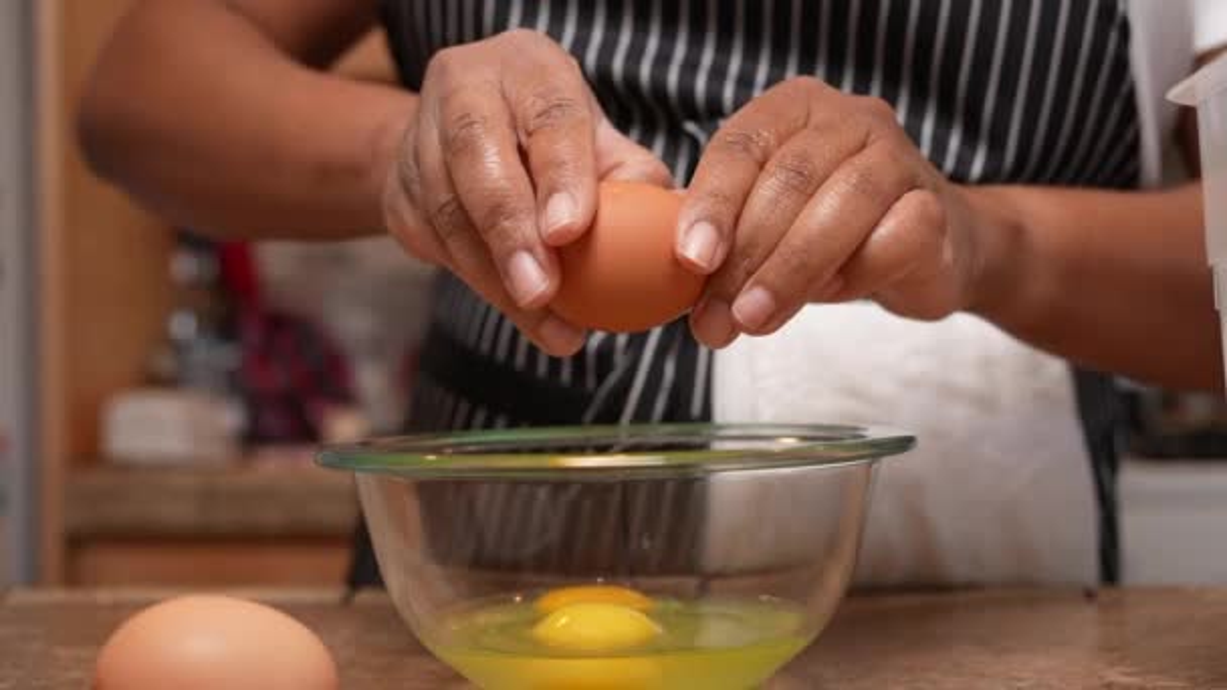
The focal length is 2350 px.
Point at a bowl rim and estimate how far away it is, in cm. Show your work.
Location: (618, 456)
Endpoints: (315, 461), (913, 440)
Span in the image = √((913 − 315)² + (461 − 440)²) = 598 px
True span ≈ 16.6 cm
Distance from the camera = focal length × true span / span in the image = 2350 × 16.6 / 598 = 65.2 cm
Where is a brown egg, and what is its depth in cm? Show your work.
Location: (626, 263)
Endpoints: (602, 329), (654, 186)
Span in the image = √((654 − 602)² + (329 − 186)²) = 152 px
True span ≈ 4.5 cm
Distance from the camera = focal length × true span / span in the image = 2350 × 4.5 / 152 = 69.6 cm
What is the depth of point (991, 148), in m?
0.898
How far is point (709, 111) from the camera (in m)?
0.885
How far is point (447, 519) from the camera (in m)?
0.682
